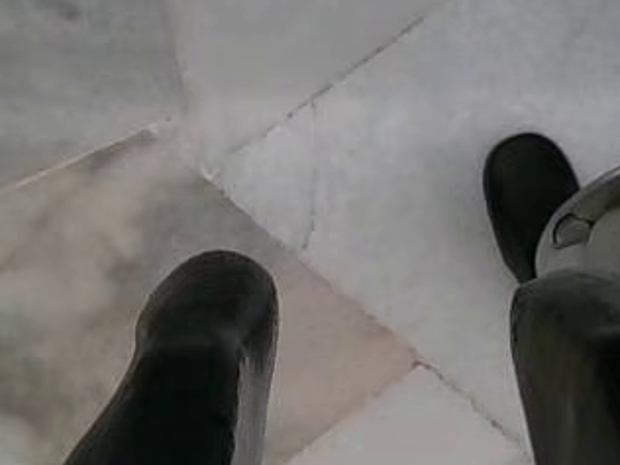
Point <465, 73> is how far from point <285, 103>? I need it in cm.
Answer: About 14.0 centimeters, straight-line.
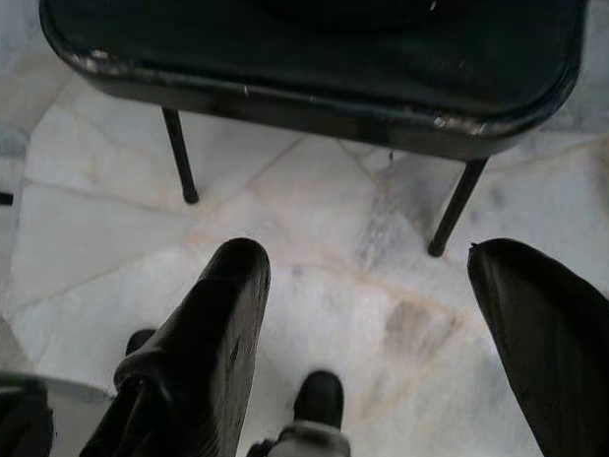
Point <457, 367> is how far from point <88, 214>? I need it in cm.
Answer: About 66.6 centimeters, straight-line.
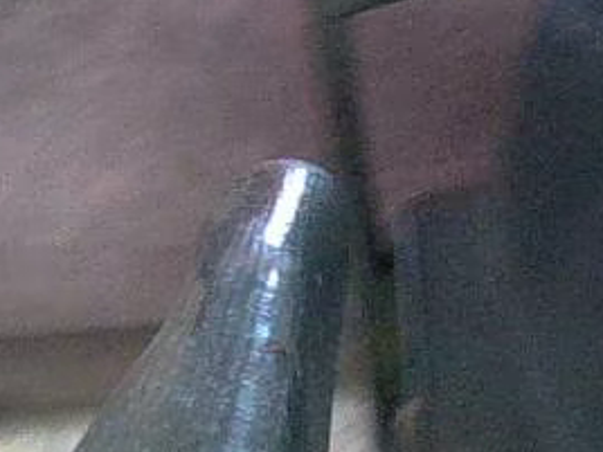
Point <169, 127> is how far from point <563, 55>? I need it in cm.
Answer: About 48.7 centimeters, straight-line.
